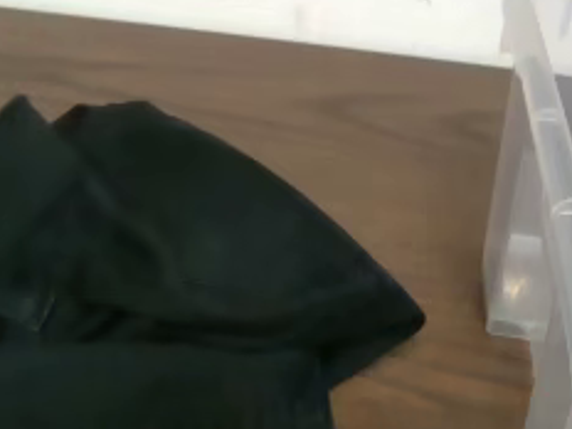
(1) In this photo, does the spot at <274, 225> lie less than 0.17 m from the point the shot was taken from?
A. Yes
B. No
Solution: B
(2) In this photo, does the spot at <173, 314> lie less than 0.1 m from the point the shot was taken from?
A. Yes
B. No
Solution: B
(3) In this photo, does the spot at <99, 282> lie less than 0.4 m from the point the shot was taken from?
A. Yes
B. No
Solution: A
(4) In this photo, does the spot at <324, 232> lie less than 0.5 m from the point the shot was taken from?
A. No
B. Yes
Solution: B
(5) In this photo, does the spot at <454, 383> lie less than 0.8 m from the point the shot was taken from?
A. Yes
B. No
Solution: A
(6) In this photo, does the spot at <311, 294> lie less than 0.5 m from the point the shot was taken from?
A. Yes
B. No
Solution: A
